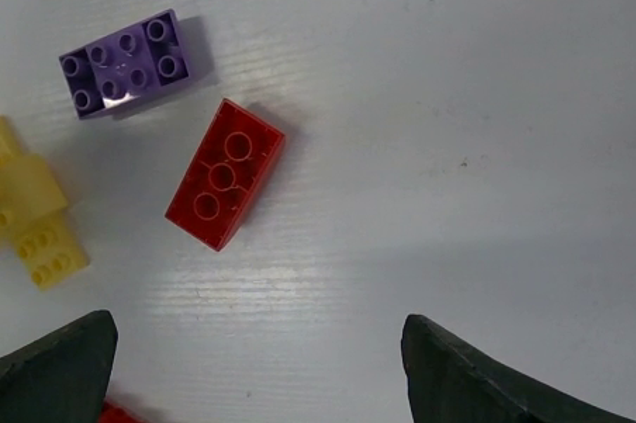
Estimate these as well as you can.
Which object has the larger distance to the gripper's fingertips, the red lego located at (238, 153) or the purple lego located at (131, 66)? purple lego
Which way in the image, up or down, should the robot move the purple lego located at (131, 66) to put it at the yellow brick located at (49, 252)? down
Looking at this image, is the yellow brick located at (49, 252) placed to the right or the left of the red lego located at (238, 153)? left
